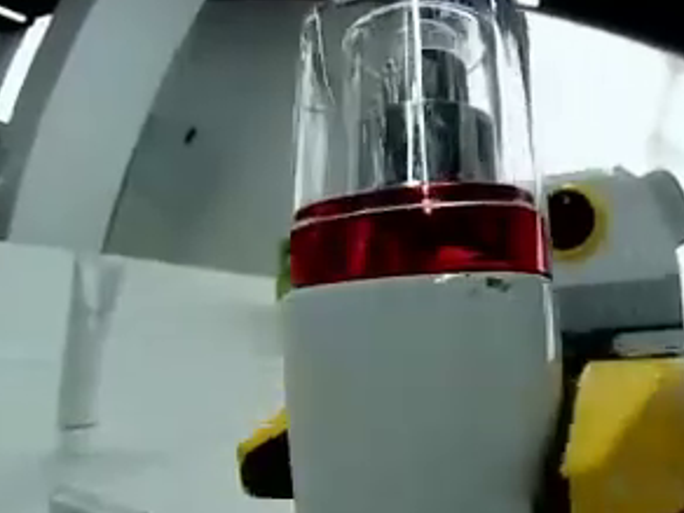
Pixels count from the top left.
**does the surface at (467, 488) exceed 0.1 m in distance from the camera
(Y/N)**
N

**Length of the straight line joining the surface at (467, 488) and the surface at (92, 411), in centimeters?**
44.1 cm

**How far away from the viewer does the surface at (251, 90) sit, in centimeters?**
327.1 cm

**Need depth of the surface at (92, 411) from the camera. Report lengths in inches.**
15.9 in

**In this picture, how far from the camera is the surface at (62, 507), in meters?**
0.289 m

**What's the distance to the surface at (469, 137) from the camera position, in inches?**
2.7 in

